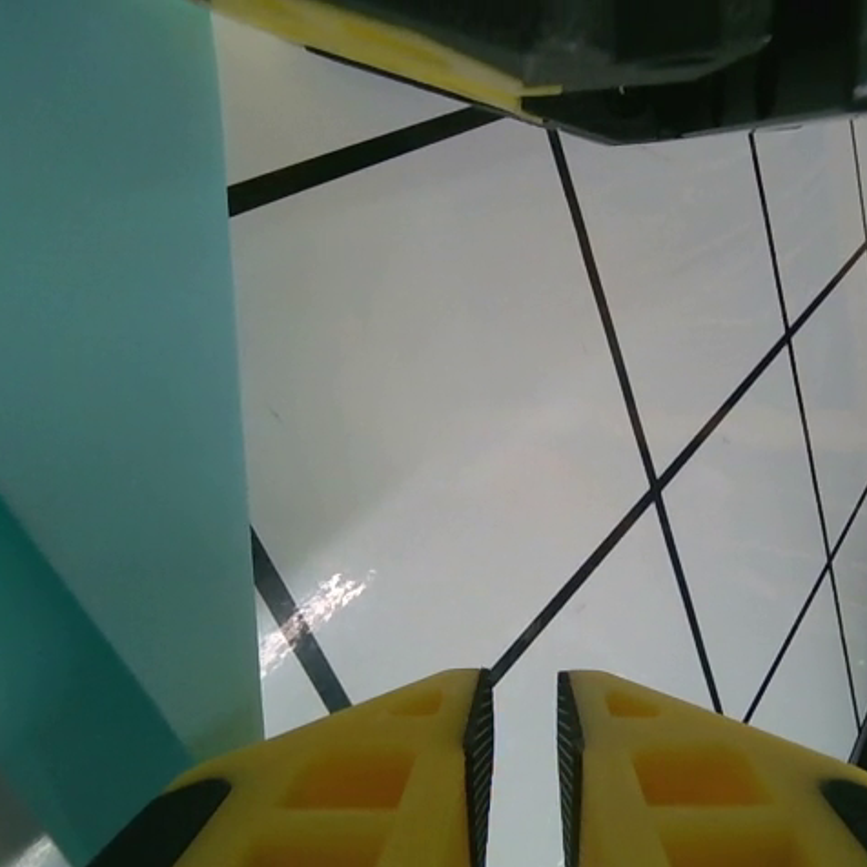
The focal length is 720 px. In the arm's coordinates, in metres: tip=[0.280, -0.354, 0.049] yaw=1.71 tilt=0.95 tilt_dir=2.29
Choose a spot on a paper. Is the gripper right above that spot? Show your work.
Paper: at (82, 363)
Going straight down, the gripper lands at: (343, 643)
Error right in the image ≈ -0.040 m
Error up in the image ≈ 0.044 m
Image right, in the arm's axes = (cos(yaw), sin(yaw)) = (cos(1.71), sin(1.71)) = (-0.139, 0.990)
Image up, in the arm's axes = (-sin(yaw), cos(yaw)) = (-0.990, -0.139)
Move = error right · image right + error up · image up = -0.040 · (-0.139, 0.990) + 0.044 · (-0.990, -0.139) = (-0.038, -0.046) m
Target = tip + move = (0.280, -0.354) + (-0.038, -0.046) = (0.242, -0.400) m
Distance to move = √((-0.038)² + (-0.046)²) = 0.060 m
Lined up (within 0.02 m)? 0.060 ≥ 0.02, so no
